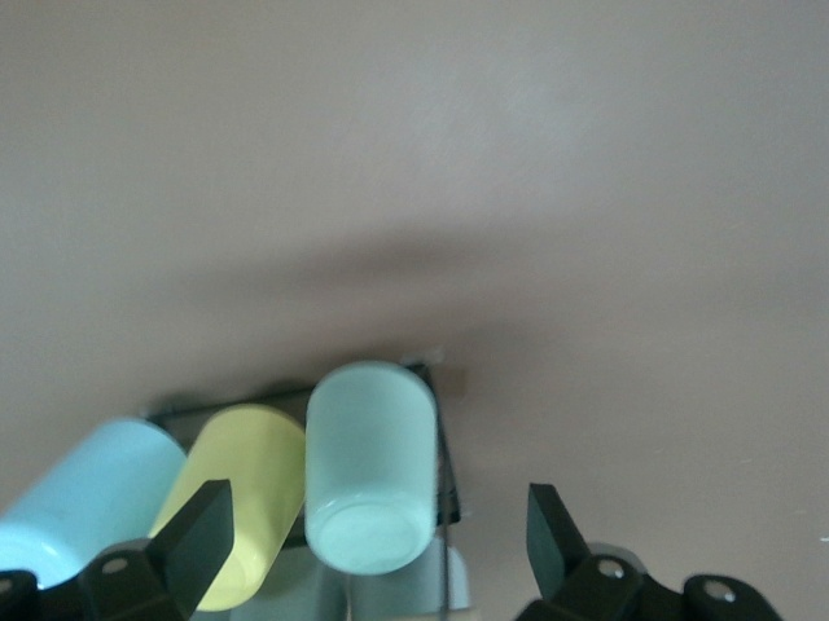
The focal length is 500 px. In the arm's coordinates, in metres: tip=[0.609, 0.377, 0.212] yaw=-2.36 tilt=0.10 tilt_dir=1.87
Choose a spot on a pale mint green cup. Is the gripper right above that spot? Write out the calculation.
Pale mint green cup: pixel (372, 413)
Going straight down, the gripper lands at: (404, 386)
Offset right in the picture ≈ -0.015 m
Offset up in the picture ≈ -0.006 m
Picture right, in the arm's axes = (cos(yaw), sin(yaw)) = (cos(-2.36), sin(-2.36)) = (-0.710, -0.704)
Picture up, in the arm's axes = (-sin(yaw), cos(yaw)) = (0.704, -0.710)
Move = offset right · picture right + offset up · picture up = -0.015 · (-0.710, -0.704) + (-0.006) · (0.704, -0.710) = (0.006, 0.015) m
Goal = tip + move = (0.609, 0.377) + (0.006, 0.015) = (0.615, 0.392) m
Length of the move = √(0.006² + 0.015²) = 0.016 m
Lined up (within 0.02 m)? 0.016 < 0.02, so yes
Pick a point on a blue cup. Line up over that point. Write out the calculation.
Blue cup: pixel (99, 498)
Going straight down, the gripper lands at: (404, 386)
Offset right in the picture ≈ -0.160 m
Offset up in the picture ≈ -0.054 m
Picture right, in the arm's axes = (cos(yaw), sin(yaw)) = (cos(-2.36), sin(-2.36)) = (-0.710, -0.704)
Picture up, in the arm's axes = (-sin(yaw), cos(yaw)) = (0.704, -0.710)
Move = offset right · picture right + offset up · picture up = -0.160 · (-0.710, -0.704) + (-0.054) · (0.704, -0.710) = (0.076, 0.151) m
Goal = tip + move = (0.609, 0.377) + (0.076, 0.151) = (0.685, 0.528) m
Length of the move = √(0.076² + 0.151²) = 0.169 m
Lined up to begin with (within 0.02 m)? 0.169 ≥ 0.02, so no
